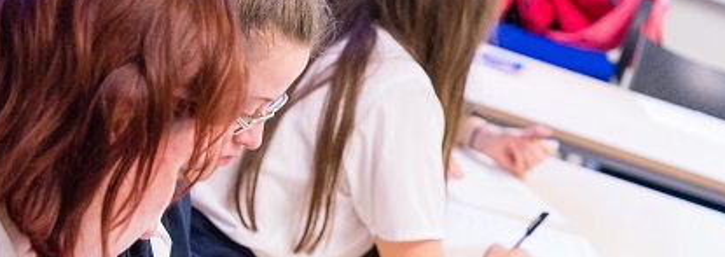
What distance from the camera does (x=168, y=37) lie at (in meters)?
1.11

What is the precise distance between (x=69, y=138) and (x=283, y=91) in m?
0.31

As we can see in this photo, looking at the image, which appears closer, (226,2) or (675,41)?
(226,2)

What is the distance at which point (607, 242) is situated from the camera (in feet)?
8.38

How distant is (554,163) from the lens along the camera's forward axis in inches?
120

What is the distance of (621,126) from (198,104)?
86.2 inches

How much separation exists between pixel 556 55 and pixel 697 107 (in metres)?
0.43

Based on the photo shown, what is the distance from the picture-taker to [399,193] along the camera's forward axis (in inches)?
75.7

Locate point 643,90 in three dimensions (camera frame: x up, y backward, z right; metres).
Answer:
(0.10, -3.91, 0.73)

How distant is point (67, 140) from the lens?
3.59 ft

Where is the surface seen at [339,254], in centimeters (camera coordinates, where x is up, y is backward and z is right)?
(-16, -200, -3)

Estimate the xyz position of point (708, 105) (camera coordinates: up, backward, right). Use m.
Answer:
(0.06, -3.88, 0.90)

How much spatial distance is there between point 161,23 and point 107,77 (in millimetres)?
56

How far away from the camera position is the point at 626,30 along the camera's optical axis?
441 centimetres

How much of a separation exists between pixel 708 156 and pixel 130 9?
7.42 feet

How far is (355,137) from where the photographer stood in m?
1.96

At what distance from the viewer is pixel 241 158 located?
198 cm

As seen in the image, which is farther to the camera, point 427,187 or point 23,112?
point 427,187

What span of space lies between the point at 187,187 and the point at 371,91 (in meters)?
0.67

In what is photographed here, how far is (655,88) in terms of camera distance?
3.90 metres

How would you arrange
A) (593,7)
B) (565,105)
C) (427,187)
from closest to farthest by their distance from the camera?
1. (427,187)
2. (565,105)
3. (593,7)

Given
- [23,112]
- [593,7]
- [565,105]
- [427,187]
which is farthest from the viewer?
[593,7]

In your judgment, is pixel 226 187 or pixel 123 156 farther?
pixel 226 187
